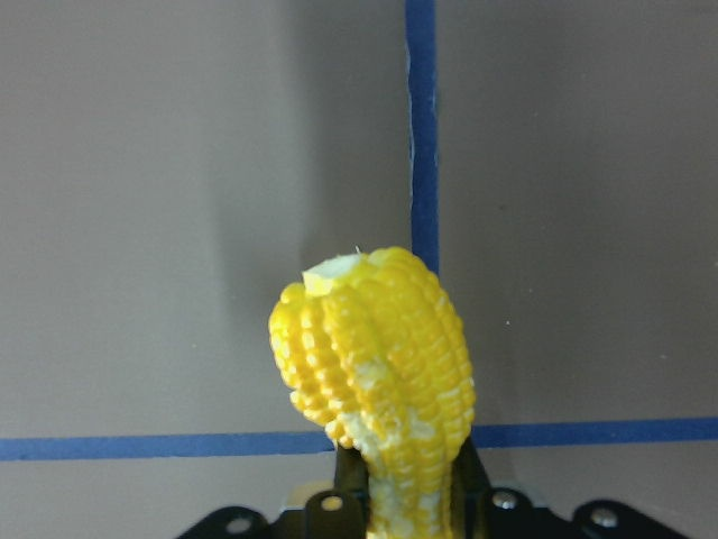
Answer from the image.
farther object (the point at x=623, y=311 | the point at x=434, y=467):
the point at x=623, y=311
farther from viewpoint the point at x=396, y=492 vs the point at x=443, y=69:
the point at x=443, y=69
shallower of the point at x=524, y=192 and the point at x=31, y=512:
the point at x=524, y=192
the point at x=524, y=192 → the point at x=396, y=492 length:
11 cm
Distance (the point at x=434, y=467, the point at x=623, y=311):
10 cm
